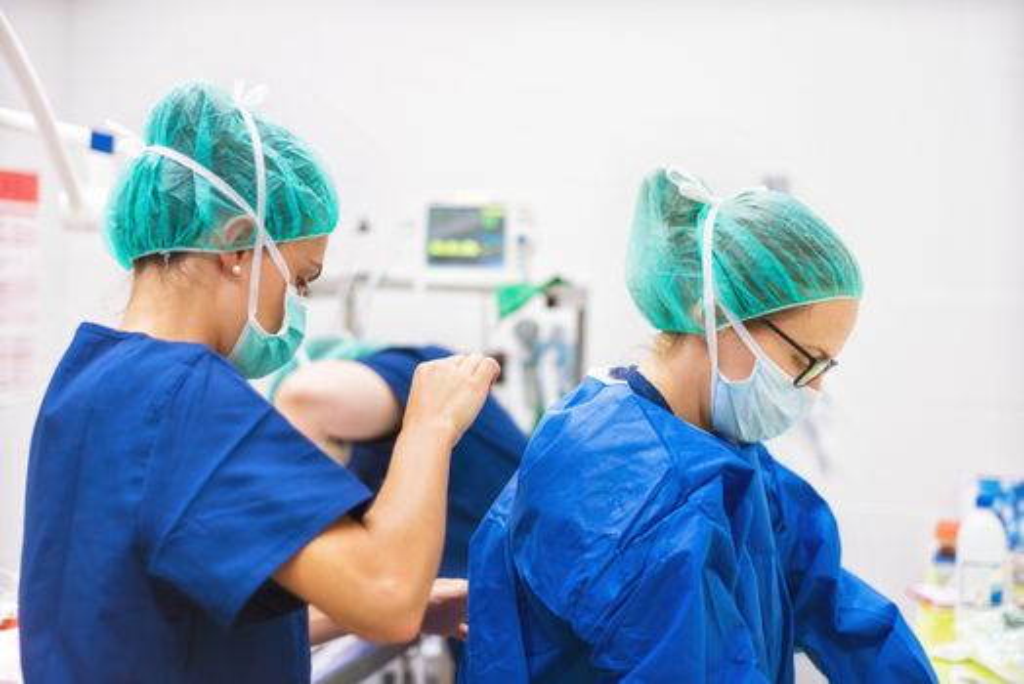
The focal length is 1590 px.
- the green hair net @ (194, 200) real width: 0.7 feet
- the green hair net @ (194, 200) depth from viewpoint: 5.4 feet
